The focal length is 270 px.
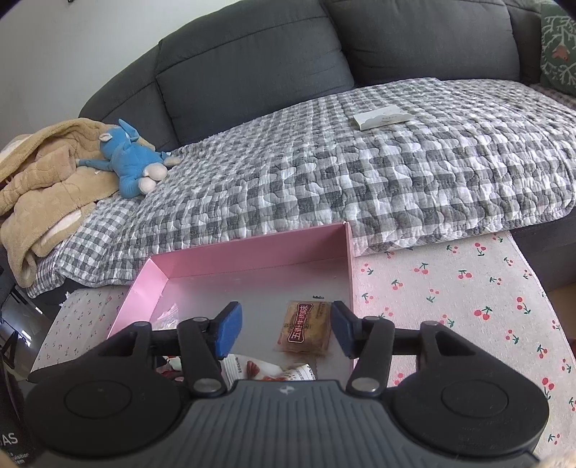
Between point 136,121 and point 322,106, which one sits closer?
point 322,106

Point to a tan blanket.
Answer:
(46, 169)

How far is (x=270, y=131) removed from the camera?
0.535 m

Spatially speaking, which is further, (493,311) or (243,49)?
(243,49)

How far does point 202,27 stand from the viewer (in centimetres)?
61.7

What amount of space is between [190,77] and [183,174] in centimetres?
38.3

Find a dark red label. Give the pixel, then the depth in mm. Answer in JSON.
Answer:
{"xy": [300, 320], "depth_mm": 207}

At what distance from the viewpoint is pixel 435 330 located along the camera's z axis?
0.078m

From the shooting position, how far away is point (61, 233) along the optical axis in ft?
1.803

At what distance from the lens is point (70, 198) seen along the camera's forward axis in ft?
1.916

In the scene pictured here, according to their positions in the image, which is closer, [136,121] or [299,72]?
[299,72]

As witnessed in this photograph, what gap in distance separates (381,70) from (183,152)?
1.949ft

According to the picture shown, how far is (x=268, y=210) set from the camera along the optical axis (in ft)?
0.980

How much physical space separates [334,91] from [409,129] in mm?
427

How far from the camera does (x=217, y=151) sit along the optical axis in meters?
0.568

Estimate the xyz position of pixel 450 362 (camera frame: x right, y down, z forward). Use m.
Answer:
(0.045, 0.032, 0.058)

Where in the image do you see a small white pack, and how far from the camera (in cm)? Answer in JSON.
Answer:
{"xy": [383, 118], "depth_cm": 30.1}

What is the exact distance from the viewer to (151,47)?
2.468 ft

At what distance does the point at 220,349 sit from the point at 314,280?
0.578 feet

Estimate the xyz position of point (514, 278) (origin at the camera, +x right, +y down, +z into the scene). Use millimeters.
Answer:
(211, 31, 179)
